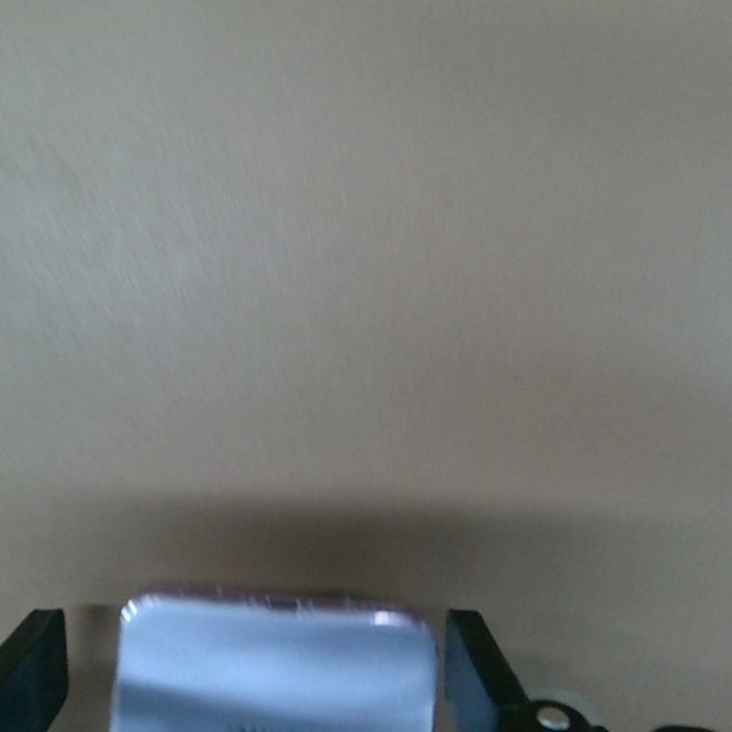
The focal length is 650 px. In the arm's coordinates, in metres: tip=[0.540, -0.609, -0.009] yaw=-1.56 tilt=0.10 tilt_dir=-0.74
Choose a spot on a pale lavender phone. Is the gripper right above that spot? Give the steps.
Pale lavender phone: pixel (231, 683)
Where the gripper would land: (257, 625)
Error right in the image: about -0.006 m
Error up in the image: about -0.001 m
Image right, in the arm's axes = (cos(yaw), sin(yaw)) = (cos(-1.56), sin(-1.56)) = (0.011, -1.000)
Image up, in the arm's axes = (-sin(yaw), cos(yaw)) = (1.000, 0.011)
Move = error right * image right + error up * image up = -0.006 * (0.011, -1.000) + (-0.001) * (1.000, 0.011) = (-0.001, 0.006) m
Goal = tip + move = (0.540, -0.609) + (-0.001, 0.006) = (0.539, -0.603) m
Length of the move = sqrt((-0.001)^2 + 0.006^2) = 0.006 m
Lined up (within 0.02 m)? 0.006 < 0.02, so yes
